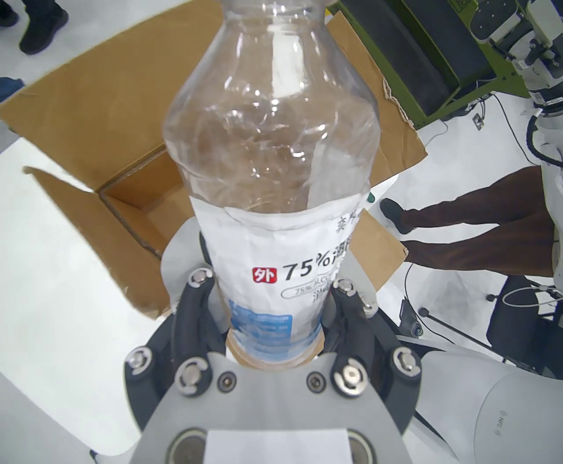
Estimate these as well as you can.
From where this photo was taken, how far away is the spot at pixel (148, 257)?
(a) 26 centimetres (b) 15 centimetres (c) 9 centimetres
a

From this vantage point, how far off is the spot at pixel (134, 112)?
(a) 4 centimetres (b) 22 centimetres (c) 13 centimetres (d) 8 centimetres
b

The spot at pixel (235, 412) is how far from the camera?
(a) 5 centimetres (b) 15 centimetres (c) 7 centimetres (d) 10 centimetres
a

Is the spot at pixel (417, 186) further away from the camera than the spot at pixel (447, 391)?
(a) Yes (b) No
a

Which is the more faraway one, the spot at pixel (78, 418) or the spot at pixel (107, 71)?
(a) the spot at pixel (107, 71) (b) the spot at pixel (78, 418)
b

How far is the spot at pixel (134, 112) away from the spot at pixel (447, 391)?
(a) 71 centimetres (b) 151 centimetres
a

